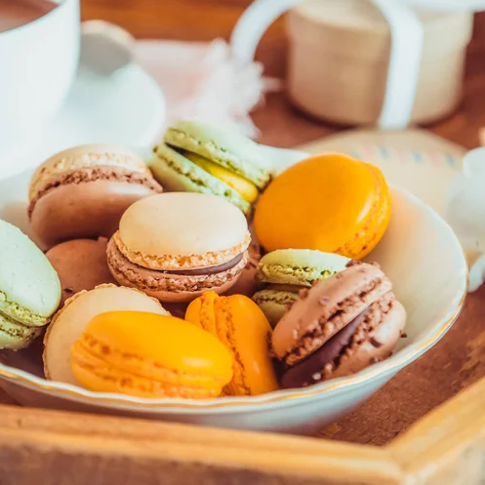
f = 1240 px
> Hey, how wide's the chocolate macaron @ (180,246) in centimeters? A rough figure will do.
approx. 4cm
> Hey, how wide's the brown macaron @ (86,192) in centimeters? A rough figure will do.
approx. 4cm
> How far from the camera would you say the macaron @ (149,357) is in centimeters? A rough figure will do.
approx. 34cm
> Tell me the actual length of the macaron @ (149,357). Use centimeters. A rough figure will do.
approx. 4cm
